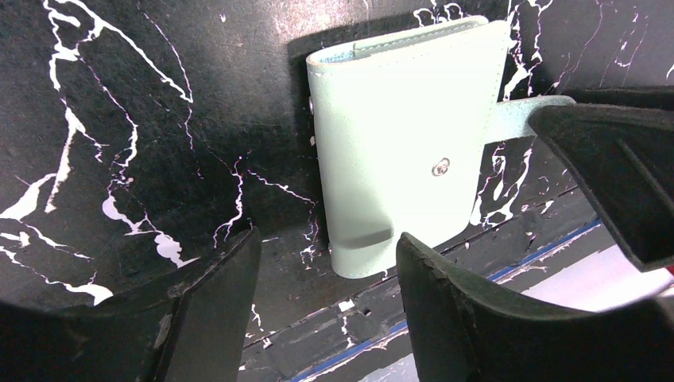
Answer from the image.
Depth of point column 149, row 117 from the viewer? Close to 4.1 inches.
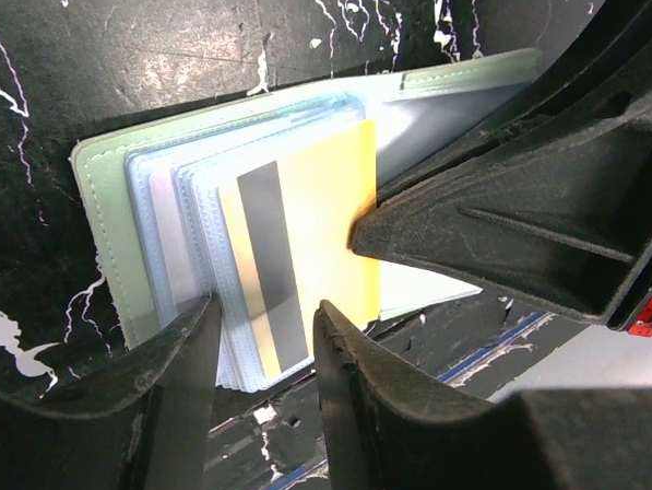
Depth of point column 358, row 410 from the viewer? Close to 2.9 inches.
